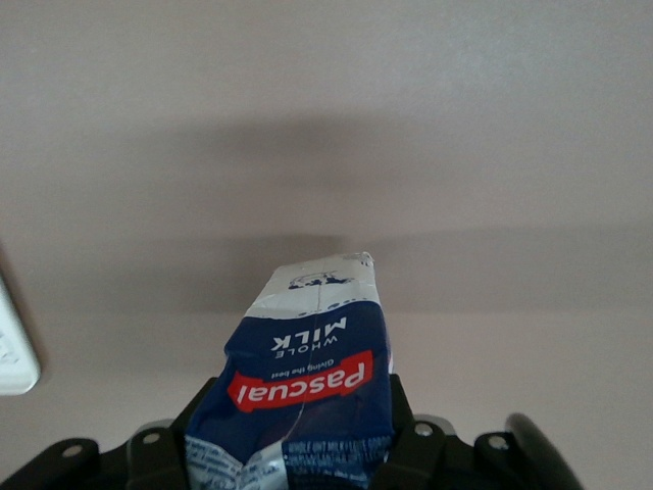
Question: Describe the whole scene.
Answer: A blue, white and red Pascual whole milk package sits between black gripper parts at the bottom of the photo. Behind it is a plain greyish surface with soft shadows. Part of a white object with rounded corners shows at the left edge.

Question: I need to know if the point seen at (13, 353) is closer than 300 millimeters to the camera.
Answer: no

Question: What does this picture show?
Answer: It shows a Pascual whole milk package at a black gripper, against a plain pale surface.

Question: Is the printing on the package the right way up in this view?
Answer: No, the printing appears upside down.

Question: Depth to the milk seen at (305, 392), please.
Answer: 137 millimeters

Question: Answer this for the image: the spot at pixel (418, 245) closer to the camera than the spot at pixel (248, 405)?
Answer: no

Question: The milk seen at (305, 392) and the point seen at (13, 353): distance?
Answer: 491 millimeters

